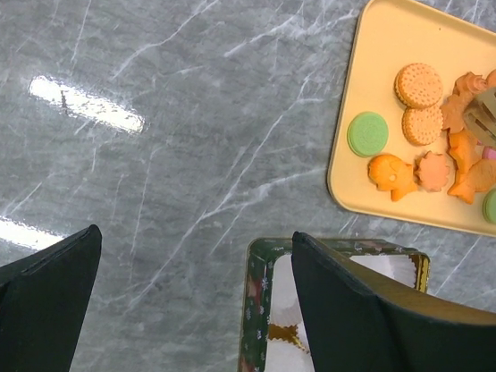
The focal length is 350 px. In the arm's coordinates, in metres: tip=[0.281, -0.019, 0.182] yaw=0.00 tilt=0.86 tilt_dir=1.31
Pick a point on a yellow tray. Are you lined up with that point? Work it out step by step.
Yellow tray: at (401, 32)
Going straight down, the gripper lands at: (147, 205)
Offset right in the picture ≈ 0.263 m
Offset up in the picture ≈ 0.182 m
Picture right, in the arm's axes = (cos(yaw), sin(yaw)) = (cos(0.00), sin(0.00)) = (1.000, 0.000)
Picture up, in the arm's axes = (-sin(yaw), cos(yaw)) = (0.000, 1.000)
Move = offset right × picture right + offset up × picture up = 0.263 × (1.000, 0.000) + 0.182 × (0.000, 1.000) = (0.263, 0.182) m
Target = tip + move = (0.281, -0.019) + (0.263, 0.182) = (0.544, 0.163) m
Distance to move = √(0.263² + 0.182²) = 0.320 m
Lined up (within 0.02 m)? 0.320 ≥ 0.02, so no
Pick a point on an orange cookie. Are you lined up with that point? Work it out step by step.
Orange cookie: at (417, 81)
Going straight down, the gripper lands at: (147, 205)
Offset right in the picture ≈ 0.273 m
Offset up in the picture ≈ 0.128 m
Picture right, in the arm's axes = (cos(yaw), sin(yaw)) = (cos(0.00), sin(0.00)) = (1.000, 0.000)
Picture up, in the arm's axes = (-sin(yaw), cos(yaw)) = (0.000, 1.000)
Move = offset right × picture right + offset up × picture up = 0.273 × (1.000, 0.000) + 0.128 × (0.000, 1.000) = (0.273, 0.128) m
Target = tip + move = (0.281, -0.019) + (0.273, 0.128) = (0.554, 0.109) m
Distance to move = √(0.273² + 0.128²) = 0.302 m
Lined up (within 0.02 m)? 0.302 ≥ 0.02, so no
